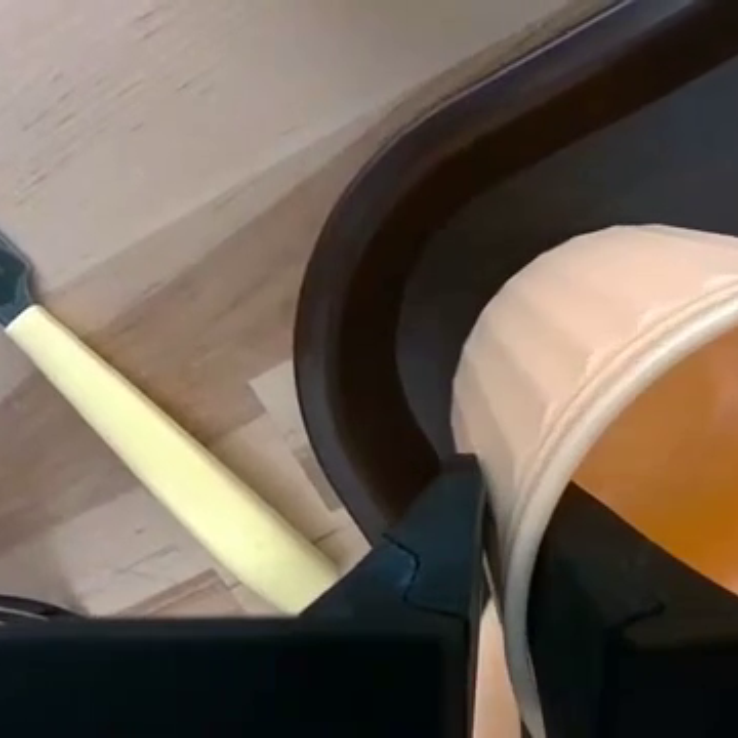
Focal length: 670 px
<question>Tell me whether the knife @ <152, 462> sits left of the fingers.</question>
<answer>yes</answer>
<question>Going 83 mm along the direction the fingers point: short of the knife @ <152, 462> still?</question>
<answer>no</answer>
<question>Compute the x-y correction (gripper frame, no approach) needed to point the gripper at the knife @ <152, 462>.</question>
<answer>left: 87 mm and down: 25 mm</answer>
